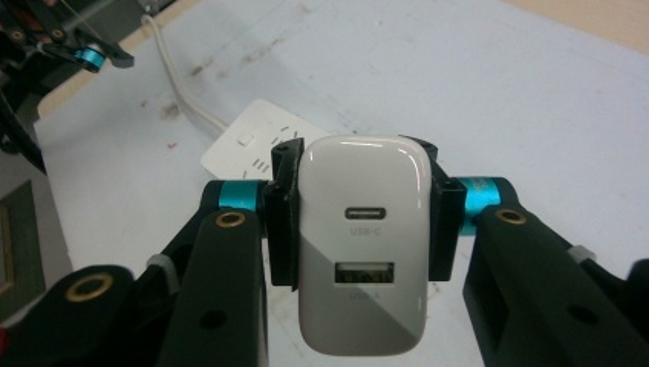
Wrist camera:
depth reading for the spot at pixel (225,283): 5.8 centimetres.
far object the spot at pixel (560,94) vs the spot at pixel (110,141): The spot at pixel (110,141).
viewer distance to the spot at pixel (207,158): 30.5 centimetres.
